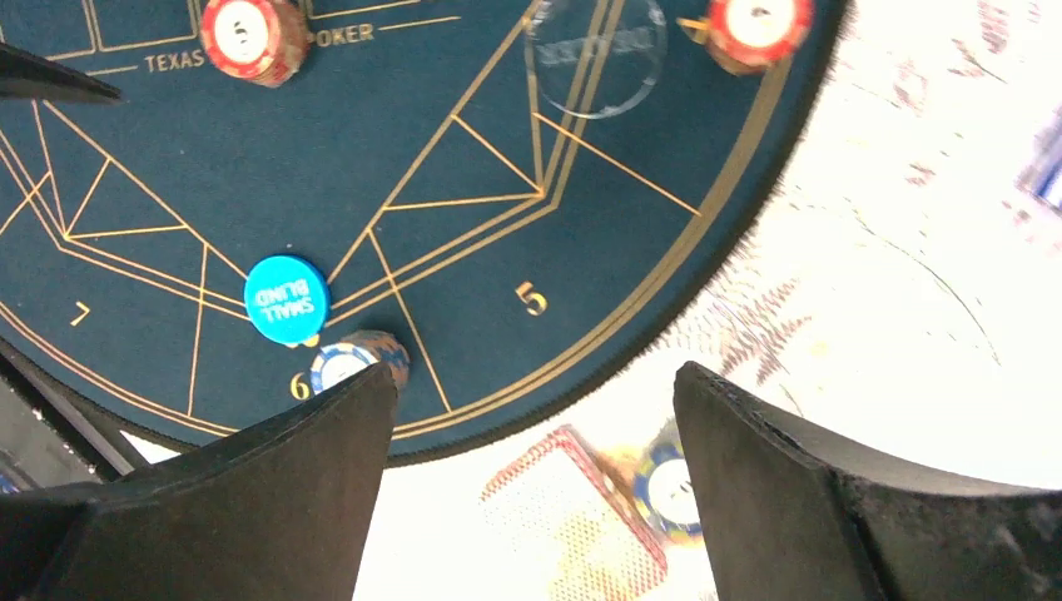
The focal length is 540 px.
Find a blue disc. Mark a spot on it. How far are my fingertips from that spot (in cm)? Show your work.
Where the fingertips would meet: at (533, 373), depth ≈ 14.9 cm
Blue disc: at (286, 288), depth ≈ 29.8 cm
Forward = object depth - fingertip depth = 29.8 - 14.9 = 14.9 cm
Right of the fingertips ≈ -13.7 cm
Down from the fingertips ≈ -2.8 cm
Distance = √(forward² + right² + down²) = √(14.9² + (-13.7)² + (-2.8)²) = 20.4 cm
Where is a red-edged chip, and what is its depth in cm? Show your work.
Location: (762, 28)
Opposite edges: (710, 33), (807, 33)
Size in the image = 807 - 710 = 97 px
Real size ≈ 3.9 cm
Distance = focal length · real size / size in the image = 540 · 3.9 / 97 = 21.7 cm
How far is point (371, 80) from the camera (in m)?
0.275
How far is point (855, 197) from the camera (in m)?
0.253
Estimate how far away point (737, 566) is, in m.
0.103
